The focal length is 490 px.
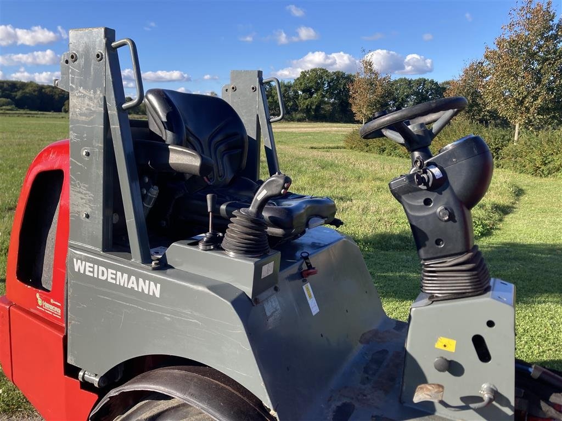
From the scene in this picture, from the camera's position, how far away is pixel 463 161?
187 cm

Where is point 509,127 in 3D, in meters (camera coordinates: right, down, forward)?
(11.61, -4.20, 24.73)

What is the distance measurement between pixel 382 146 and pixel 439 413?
2823 cm

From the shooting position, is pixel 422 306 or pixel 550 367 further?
pixel 550 367

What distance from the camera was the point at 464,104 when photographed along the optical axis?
204 cm

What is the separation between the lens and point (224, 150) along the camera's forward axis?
2941mm

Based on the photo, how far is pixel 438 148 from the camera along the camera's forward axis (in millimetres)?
21672

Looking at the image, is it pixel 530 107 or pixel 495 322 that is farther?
pixel 530 107

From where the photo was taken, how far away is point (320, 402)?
2.03 metres

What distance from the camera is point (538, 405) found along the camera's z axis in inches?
83.0

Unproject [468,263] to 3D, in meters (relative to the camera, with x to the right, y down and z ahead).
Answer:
(0.74, 0.21, 1.92)

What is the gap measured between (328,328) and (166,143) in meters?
1.16

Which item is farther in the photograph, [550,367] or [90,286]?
[550,367]

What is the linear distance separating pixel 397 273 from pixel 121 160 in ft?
16.3

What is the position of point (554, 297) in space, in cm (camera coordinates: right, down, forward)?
(311, 99, 554)

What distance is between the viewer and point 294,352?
1.99m

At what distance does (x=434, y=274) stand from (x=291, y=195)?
4.13ft

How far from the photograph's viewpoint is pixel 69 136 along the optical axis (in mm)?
2188

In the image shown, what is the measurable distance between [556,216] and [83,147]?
11.0m

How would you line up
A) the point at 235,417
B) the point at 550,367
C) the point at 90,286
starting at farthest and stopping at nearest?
the point at 550,367
the point at 90,286
the point at 235,417

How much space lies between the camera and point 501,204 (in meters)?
11.5

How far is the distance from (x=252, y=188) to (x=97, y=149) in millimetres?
1170

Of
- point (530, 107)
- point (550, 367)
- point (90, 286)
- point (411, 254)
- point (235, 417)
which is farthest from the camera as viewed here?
point (530, 107)
